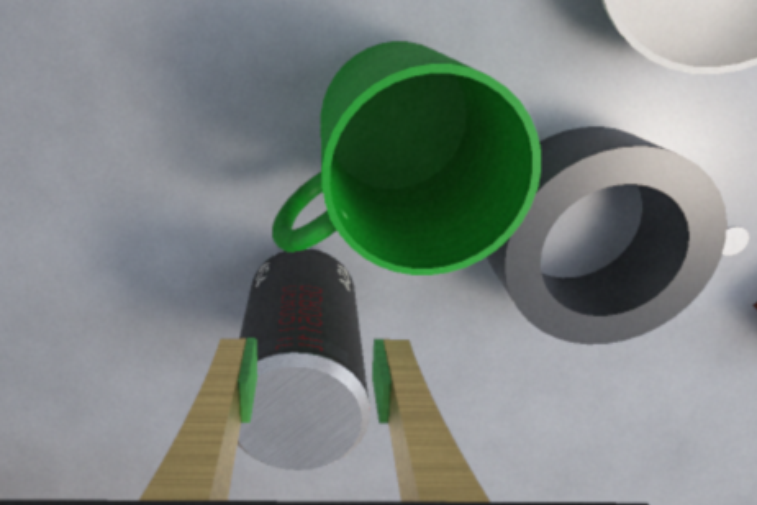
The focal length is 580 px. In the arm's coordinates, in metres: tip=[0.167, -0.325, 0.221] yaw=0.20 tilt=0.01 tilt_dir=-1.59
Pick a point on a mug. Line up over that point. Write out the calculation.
Mug: at (417, 163)
Going straight down, the gripper lands at: (316, 135)
Offset right in the picture ≈ 0.057 m
Offset up in the picture ≈ -0.015 m
Picture right, in the arm's axes = (cos(yaw), sin(yaw)) = (cos(0.20), sin(0.20)) = (0.980, 0.199)
Picture up, in the arm's axes = (-sin(yaw), cos(yaw)) = (-0.199, 0.980)
Move = offset right · picture right + offset up · picture up = 0.057 · (0.980, 0.199) + (-0.015) · (-0.199, 0.980) = (0.059, -0.003) m
Target = tip + move = (0.167, -0.325) + (0.059, -0.003) = (0.226, -0.328) m
Distance to move = √(0.059² + (-0.003)²) = 0.059 m
Lined up to begin with (within 0.02 m)? 0.059 ≥ 0.02, so no
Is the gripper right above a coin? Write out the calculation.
Coin: at (734, 240)
Going straight down, the gripper lands at: (316, 135)
Offset right in the picture ≈ 0.253 m
Offset up in the picture ≈ -0.061 m
Picture right, in the arm's axes = (cos(yaw), sin(yaw)) = (cos(0.20), sin(0.20)) = (0.980, 0.199)
Picture up, in the arm's axes = (-sin(yaw), cos(yaw)) = (-0.199, 0.980)
Move = offset right · picture right + offset up · picture up = 0.253 · (0.980, 0.199) + (-0.061) · (-0.199, 0.980) = (0.260, -0.009) m
Target = tip + move = (0.167, -0.325) + (0.260, -0.009) = (0.427, -0.334) m
Distance to move = √(0.260² + (-0.009)²) = 0.260 m
Lined up (within 0.02 m)? 0.260 ≥ 0.02, so no
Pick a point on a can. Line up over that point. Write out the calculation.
Can: at (305, 363)
Going straight down, the gripper lands at: (316, 135)
Offset right in the picture ≈ -0.004 m
Offset up in the picture ≈ -0.071 m
Picture right, in the arm's axes = (cos(yaw), sin(yaw)) = (cos(0.20), sin(0.20)) = (0.980, 0.199)
Picture up, in the arm's axes = (-sin(yaw), cos(yaw)) = (-0.199, 0.980)
Move = offset right · picture right + offset up · picture up = -0.004 · (0.980, 0.199) + (-0.071) · (-0.199, 0.980) = (0.010, -0.070) m
Target = tip + move = (0.167, -0.325) + (0.010, -0.070) = (0.177, -0.395) m
Distance to move = √(0.010² + (-0.070)²) = 0.071 m
Lined up to begin with (within 0.02 m)? 0.071 ≥ 0.02, so no
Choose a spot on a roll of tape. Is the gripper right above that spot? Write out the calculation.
Roll of tape: at (644, 268)
Going straight down, the gripper lands at: (316, 135)
Offset right in the picture ≈ 0.189 m
Offset up in the picture ≈ -0.070 m
Picture right, in the arm's axes = (cos(yaw), sin(yaw)) = (cos(0.20), sin(0.20)) = (0.980, 0.199)
Picture up, in the arm's axes = (-sin(yaw), cos(yaw)) = (-0.199, 0.980)
Move = offset right · picture right + offset up · picture up = 0.189 · (0.980, 0.199) + (-0.070) · (-0.199, 0.980) = (0.199, -0.031) m
Target = tip + move = (0.167, -0.325) + (0.199, -0.031) = (0.366, -0.356) m
Distance to move = √(0.199² + (-0.031)²) = 0.201 m
Lined up (within 0.02 m)? 0.201 ≥ 0.02, so no
